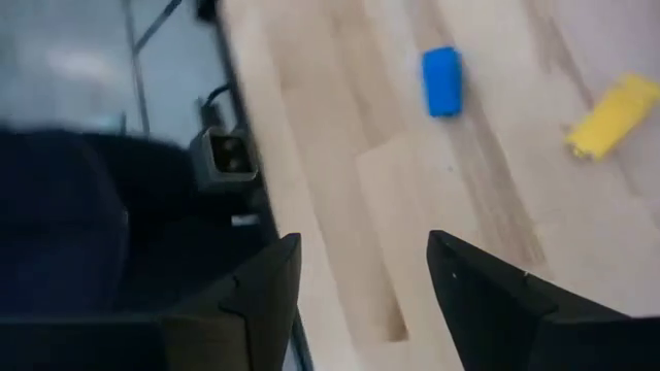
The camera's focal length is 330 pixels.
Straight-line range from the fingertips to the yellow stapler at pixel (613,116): 132 mm.
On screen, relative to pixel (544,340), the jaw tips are higher.
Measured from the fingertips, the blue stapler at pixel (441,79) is 126 mm away.
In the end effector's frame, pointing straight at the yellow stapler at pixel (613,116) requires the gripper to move up.
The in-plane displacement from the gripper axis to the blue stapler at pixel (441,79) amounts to 52 mm right and 47 mm up.
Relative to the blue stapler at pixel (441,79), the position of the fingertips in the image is lower.
